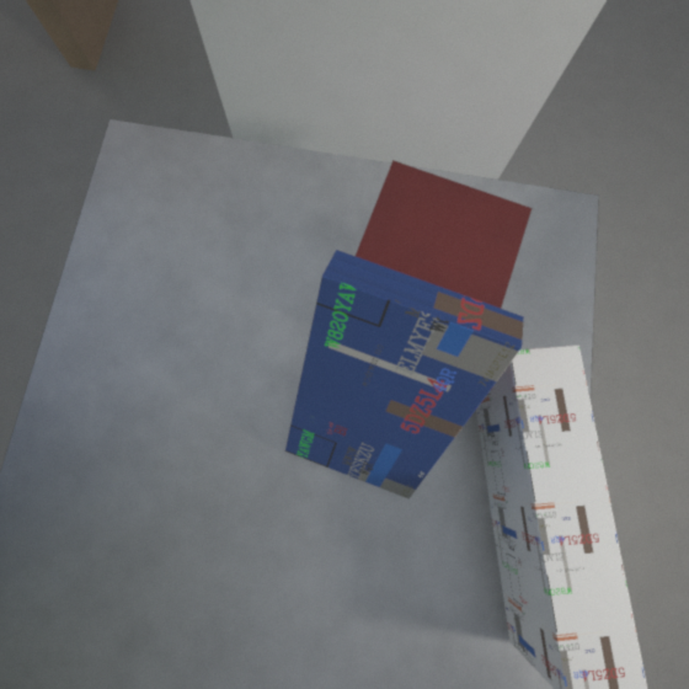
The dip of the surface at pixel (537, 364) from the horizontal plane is 0°.
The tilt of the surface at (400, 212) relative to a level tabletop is 0°.
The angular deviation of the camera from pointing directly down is 13°.
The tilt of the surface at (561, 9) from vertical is 0°.
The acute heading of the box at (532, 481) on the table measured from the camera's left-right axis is 85°.
